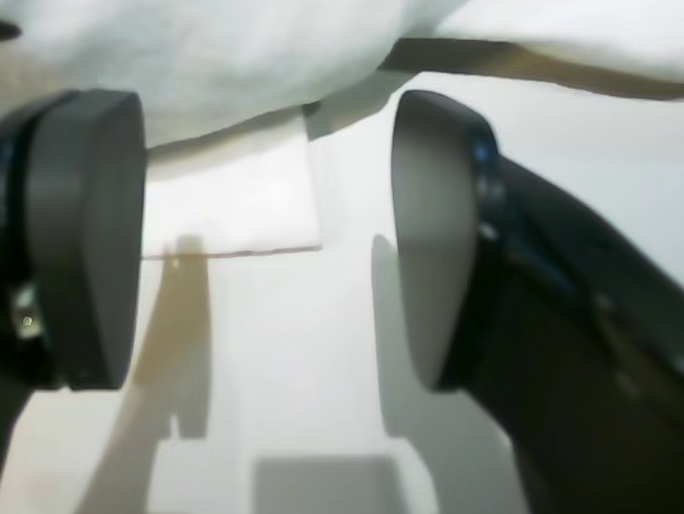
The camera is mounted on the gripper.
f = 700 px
Now find how far point <366, 50> is from point <230, 472>. Answer in cm. Reply in plain English.
Answer: Roughly 11.3 cm.
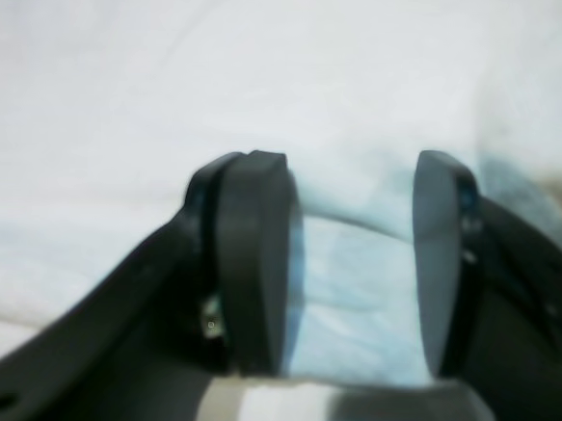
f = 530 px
Now find how far point <561, 171> is from point <187, 100>. Answer in cm. Reply in plain English.
Answer: Roughly 9.2 cm.
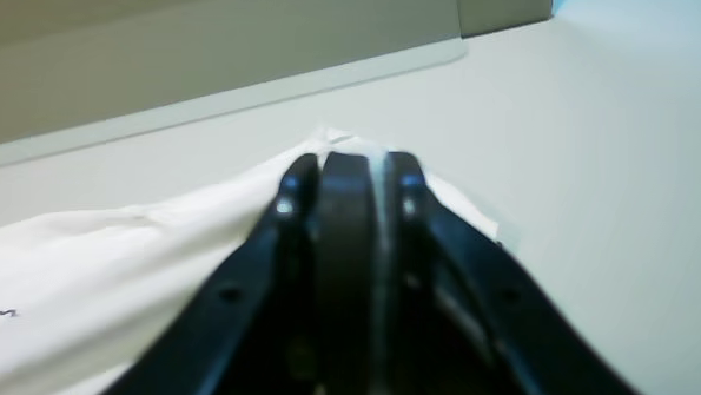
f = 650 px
Now find how far point <33, 232> is from point <206, 12>. Answer in cm. Reply in plain English.
Answer: Roughly 28.8 cm.
